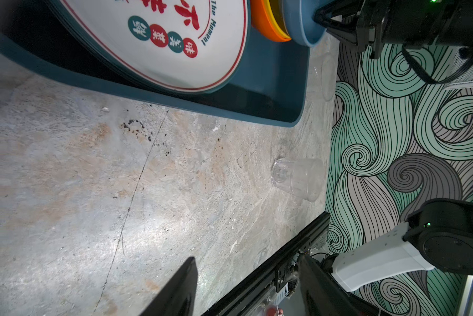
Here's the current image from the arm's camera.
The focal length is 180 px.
Q1. sideways offset the blue bowl at pixel [300, 34] vs gripper
(in cm)
A1. 7.2 cm right

Q2. sideways offset the orange bowl at pixel [263, 21] vs gripper
(in cm)
A2. 2.5 cm right

Q3. Along the gripper frame's vertical axis, how far is the blue bowl at pixel [300, 34] from where the gripper points (cm)?
A3. 12.4 cm up

Q4. In the direction the gripper is pointing, how far off is the blue bowl at pixel [300, 34] (cm)?
A4. 21.8 cm

Q5. Need the vertical delta between the gripper's pointing axis and the orange bowl at pixel [263, 21] in gripper coordinates. (in cm)
A5. 14.2 cm up

Q6. How far is the orange bowl at pixel [263, 21] beyond where the jaws currently end, along the gripper axis (cm)?
A6. 24.2 cm

